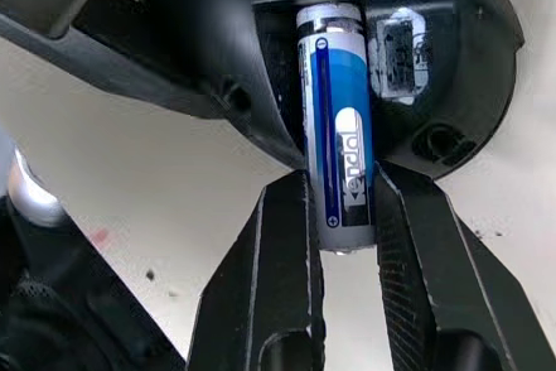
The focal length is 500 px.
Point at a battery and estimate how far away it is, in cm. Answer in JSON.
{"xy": [332, 44], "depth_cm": 9.7}
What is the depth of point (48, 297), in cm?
31.2
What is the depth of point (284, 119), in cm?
10.5
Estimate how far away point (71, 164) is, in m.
0.182
